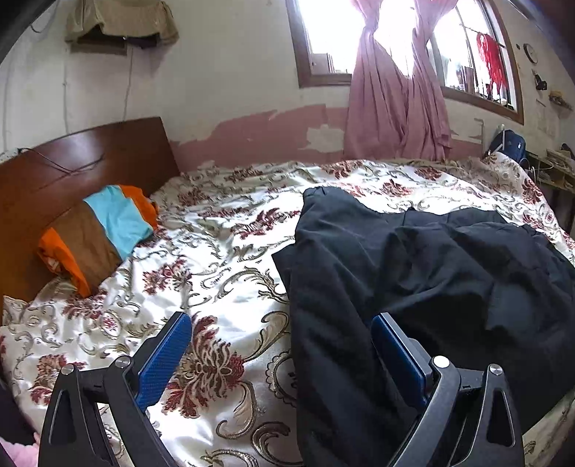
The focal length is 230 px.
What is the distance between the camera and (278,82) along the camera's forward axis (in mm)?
1101

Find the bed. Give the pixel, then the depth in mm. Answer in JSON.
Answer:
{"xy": [230, 223], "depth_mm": 633}

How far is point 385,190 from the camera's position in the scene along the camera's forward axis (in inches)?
32.34

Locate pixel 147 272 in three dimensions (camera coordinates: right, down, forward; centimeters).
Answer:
(-37.2, 9.7, 51.3)

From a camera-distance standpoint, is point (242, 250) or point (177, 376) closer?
point (177, 376)

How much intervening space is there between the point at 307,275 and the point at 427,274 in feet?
0.347

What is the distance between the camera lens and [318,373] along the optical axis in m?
0.111

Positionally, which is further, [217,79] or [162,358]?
[217,79]

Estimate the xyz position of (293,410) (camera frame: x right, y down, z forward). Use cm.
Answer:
(0.6, 15.7, 15.7)

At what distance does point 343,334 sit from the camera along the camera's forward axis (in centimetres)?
12.9

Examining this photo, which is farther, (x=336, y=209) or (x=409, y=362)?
(x=336, y=209)

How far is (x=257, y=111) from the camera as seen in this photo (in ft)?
3.908

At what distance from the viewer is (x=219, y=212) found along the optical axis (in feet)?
2.672

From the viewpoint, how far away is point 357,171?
3.103 ft

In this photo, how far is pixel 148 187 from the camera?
103.1cm

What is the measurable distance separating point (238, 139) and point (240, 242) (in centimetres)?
101.8

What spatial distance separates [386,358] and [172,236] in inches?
29.08

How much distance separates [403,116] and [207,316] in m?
1.331
